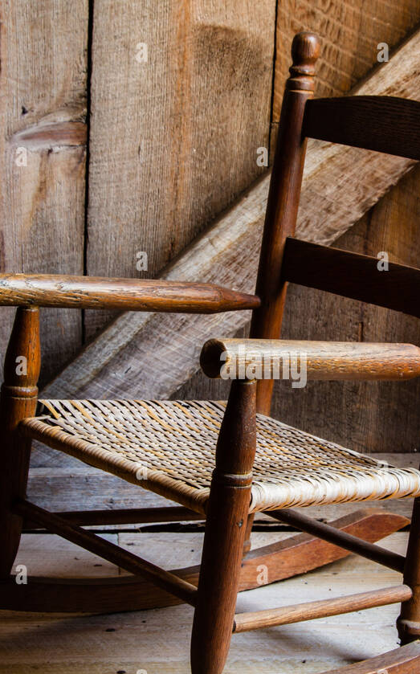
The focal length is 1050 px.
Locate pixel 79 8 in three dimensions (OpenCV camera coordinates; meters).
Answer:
(-0.23, -0.57, 1.89)

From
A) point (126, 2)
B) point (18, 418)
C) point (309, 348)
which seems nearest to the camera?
point (309, 348)

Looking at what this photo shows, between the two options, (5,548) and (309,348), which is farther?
(5,548)

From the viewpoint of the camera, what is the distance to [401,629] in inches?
57.4

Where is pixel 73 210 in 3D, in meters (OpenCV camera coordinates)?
(-0.25, -0.23, 1.94)

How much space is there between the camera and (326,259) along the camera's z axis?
1.60 m

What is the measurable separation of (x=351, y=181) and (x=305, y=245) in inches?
13.4

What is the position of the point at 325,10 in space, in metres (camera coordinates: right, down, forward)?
(0.21, -0.60, 1.95)

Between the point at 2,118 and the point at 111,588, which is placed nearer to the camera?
the point at 111,588

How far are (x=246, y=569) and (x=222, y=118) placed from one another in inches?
32.7

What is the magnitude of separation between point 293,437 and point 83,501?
0.57 metres

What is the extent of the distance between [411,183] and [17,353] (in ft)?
2.96

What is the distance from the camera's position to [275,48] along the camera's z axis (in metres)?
1.95

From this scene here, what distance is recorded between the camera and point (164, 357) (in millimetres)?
1922

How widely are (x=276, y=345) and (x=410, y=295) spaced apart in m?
0.37

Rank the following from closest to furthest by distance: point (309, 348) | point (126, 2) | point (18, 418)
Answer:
point (309, 348) < point (18, 418) < point (126, 2)

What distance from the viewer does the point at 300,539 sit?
1.79 m

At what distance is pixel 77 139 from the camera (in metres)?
1.92

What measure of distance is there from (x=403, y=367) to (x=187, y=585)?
1.26ft

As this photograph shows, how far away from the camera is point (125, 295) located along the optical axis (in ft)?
4.81

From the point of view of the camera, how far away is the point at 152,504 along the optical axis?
2019mm

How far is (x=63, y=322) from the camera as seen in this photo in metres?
1.98

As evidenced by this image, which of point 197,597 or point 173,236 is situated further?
point 173,236
